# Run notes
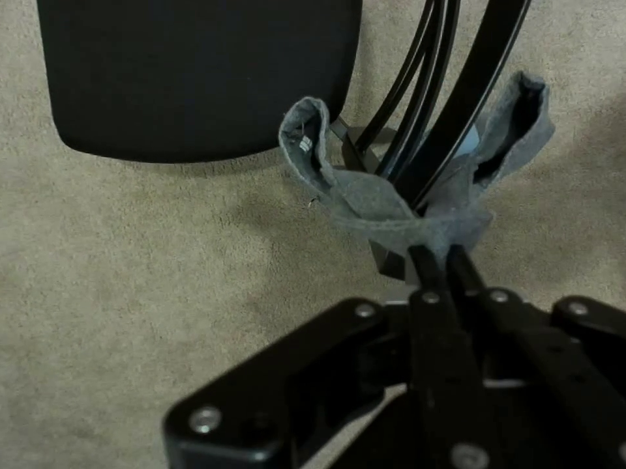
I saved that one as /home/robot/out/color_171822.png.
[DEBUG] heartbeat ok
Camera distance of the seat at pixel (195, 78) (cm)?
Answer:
64.7cm
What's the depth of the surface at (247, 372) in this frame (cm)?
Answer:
10.0cm
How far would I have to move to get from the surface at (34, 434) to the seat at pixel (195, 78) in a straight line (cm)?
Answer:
135.0cm
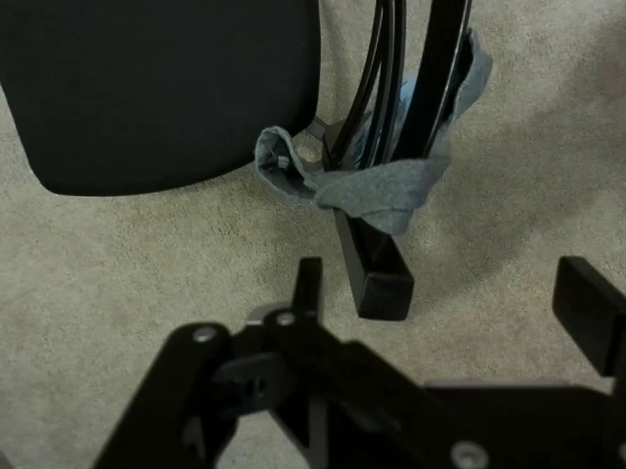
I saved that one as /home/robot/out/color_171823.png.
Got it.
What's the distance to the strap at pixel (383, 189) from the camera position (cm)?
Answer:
24.4cm
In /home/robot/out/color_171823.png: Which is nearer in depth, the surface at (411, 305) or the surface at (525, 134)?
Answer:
the surface at (525, 134)
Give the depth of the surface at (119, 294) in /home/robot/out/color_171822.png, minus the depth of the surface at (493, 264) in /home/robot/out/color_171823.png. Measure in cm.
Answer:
19.6cm
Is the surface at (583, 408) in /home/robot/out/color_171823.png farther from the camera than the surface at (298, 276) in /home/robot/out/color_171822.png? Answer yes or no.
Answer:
no
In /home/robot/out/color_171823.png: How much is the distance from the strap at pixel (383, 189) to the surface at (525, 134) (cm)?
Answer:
90.7cm
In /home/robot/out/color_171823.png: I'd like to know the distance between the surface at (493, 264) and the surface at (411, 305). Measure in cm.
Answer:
22.8cm
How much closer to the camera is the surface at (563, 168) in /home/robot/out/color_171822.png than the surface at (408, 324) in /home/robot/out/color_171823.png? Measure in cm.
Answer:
19.8cm
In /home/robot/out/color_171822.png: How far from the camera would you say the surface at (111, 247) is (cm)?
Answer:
128.9cm
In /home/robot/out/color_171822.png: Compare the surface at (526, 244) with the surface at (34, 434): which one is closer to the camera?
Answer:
the surface at (526, 244)
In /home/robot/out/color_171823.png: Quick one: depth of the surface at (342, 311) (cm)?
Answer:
123.4cm
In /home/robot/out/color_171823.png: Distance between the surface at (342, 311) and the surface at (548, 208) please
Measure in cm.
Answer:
55.9cm
